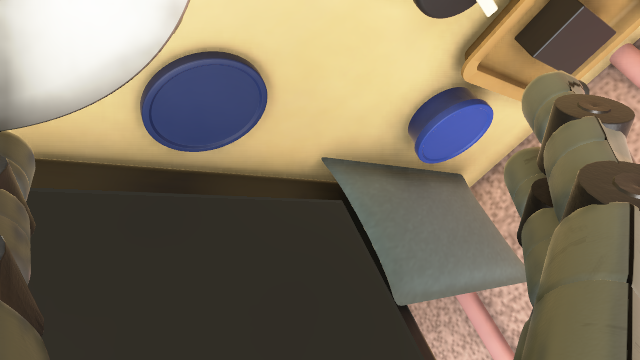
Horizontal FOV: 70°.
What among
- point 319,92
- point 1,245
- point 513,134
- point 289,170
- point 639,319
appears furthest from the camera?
point 513,134

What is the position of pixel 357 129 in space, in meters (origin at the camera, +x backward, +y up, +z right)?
(-0.487, 0.054, 0.040)

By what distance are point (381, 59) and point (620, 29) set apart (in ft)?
0.975

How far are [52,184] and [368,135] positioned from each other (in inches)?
12.06

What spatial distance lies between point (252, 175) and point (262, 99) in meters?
0.108

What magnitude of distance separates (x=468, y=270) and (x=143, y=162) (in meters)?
0.353

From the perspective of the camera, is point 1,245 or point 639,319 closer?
point 639,319

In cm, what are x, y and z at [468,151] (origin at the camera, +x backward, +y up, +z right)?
(-63.3, 3.9, 20.6)

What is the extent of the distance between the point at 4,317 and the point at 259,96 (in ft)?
1.060

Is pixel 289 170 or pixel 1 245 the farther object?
pixel 289 170

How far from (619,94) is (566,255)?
638mm

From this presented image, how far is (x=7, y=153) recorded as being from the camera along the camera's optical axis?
0.112 m

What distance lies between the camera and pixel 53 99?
0.109 meters

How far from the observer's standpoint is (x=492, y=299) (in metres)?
0.697

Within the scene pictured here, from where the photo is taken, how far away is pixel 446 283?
46.9 centimetres

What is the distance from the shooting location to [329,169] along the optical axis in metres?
0.492

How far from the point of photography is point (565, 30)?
1.412ft

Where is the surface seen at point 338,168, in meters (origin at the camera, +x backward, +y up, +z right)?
(-0.501, 0.013, 0.020)

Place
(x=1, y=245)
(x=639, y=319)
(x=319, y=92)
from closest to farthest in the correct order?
1. (x=639, y=319)
2. (x=1, y=245)
3. (x=319, y=92)

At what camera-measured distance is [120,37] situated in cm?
10.4

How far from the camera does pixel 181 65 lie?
323mm

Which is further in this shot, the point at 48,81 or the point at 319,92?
the point at 319,92

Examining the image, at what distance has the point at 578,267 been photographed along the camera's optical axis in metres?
0.060
